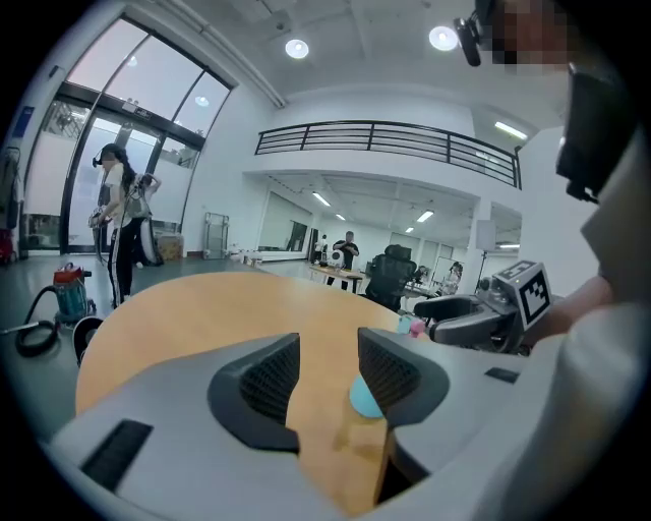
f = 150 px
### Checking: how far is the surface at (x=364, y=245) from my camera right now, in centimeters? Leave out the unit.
616.7

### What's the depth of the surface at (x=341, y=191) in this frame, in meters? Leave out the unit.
3.926

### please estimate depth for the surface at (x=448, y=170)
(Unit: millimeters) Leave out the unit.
1871

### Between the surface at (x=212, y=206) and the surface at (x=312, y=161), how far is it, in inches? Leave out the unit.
96.3

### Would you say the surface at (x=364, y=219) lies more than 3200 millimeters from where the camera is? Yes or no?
yes

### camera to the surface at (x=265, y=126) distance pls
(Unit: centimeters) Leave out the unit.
328.8

